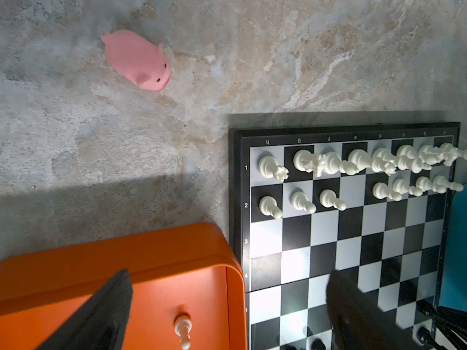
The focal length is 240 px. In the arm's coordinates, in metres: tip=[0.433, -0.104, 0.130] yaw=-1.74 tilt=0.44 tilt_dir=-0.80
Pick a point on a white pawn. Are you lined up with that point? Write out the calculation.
White pawn: pixel (330, 201)
Where the gripper would land: (189, 191)
Offset right in the picture ≈ 0.127 m
Offset up in the picture ≈ -0.013 m
Picture right, in the arm's axes = (cos(yaw), sin(yaw)) = (cos(-1.74), sin(-1.74)) = (-0.168, -0.986)
Picture up, in the arm's axes = (-sin(yaw), cos(yaw)) = (0.986, -0.168)
Move = offset right · picture right + offset up · picture up = 0.127 · (-0.168, -0.986) + (-0.013) · (0.986, -0.168) = (-0.034, -0.123) m
Target = tip + move = (0.433, -0.104) + (-0.034, -0.123) = (0.399, -0.227) m
Distance to move = √((-0.034)² + (-0.123)²) = 0.128 m
Lined up (within 0.02 m)? 0.128 ≥ 0.02, so no
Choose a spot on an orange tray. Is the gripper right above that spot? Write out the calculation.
Orange tray: pixel (182, 265)
Where the gripper would land: (189, 191)
Offset right in the picture ≈ -0.012 m
Offset up in the picture ≈ -0.031 m
Picture right, in the arm's axes = (cos(yaw), sin(yaw)) = (cos(-1.74), sin(-1.74)) = (-0.168, -0.986)
Picture up, in the arm's axes = (-sin(yaw), cos(yaw)) = (0.986, -0.168)
Move = offset right · picture right + offset up · picture up = -0.012 · (-0.168, -0.986) + (-0.031) · (0.986, -0.168) = (-0.029, 0.017) m
Target = tip + move = (0.433, -0.104) + (-0.029, 0.017) = (0.404, -0.087) m
Distance to move = √((-0.029)² + 0.017²) = 0.034 m
Lined up (within 0.02 m)? 0.034 ≥ 0.02, so no
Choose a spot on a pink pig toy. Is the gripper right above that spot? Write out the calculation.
Pink pig toy: pixel (136, 58)
Where the gripper would land: (189, 191)
Offset right in the picture ≈ -0.037 m
Offset up in the picture ≈ 0.098 m
Picture right, in the arm's axes = (cos(yaw), sin(yaw)) = (cos(-1.74), sin(-1.74)) = (-0.168, -0.986)
Picture up, in the arm's axes = (-sin(yaw), cos(yaw)) = (0.986, -0.168)
Move = offset right · picture right + offset up · picture up = -0.037 · (-0.168, -0.986) + 0.098 · (0.986, -0.168) = (0.103, 0.020) m
Target = tip + move = (0.433, -0.104) + (0.103, 0.020) = (0.536, -0.084) m
Distance to move = √(0.103² + 0.020²) = 0.105 m
Lined up (within 0.02 m)? 0.105 ≥ 0.02, so no
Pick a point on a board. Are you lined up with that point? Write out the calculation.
Board: pixel (381, 240)
Where the gripper would land: (189, 191)
Offset right in the picture ≈ 0.209 m
Offset up in the picture ≈ -0.068 m
Picture right, in the arm's axes = (cos(yaw), sin(yaw)) = (cos(-1.74), sin(-1.74)) = (-0.168, -0.986)
Picture up, in the arm's axes = (-sin(yaw), cos(yaw)) = (0.986, -0.168)
Move = offset right · picture right + offset up · picture up = 0.209 · (-0.168, -0.986) + (-0.068) · (0.986, -0.168) = (-0.102, -0.195) m
Target = tip + move = (0.433, -0.104) + (-0.102, -0.195) = (0.331, -0.299) m
Distance to move = √((-0.102)² + (-0.195)²) = 0.220 m
Lined up (within 0.02 m)? 0.220 ≥ 0.02, so no
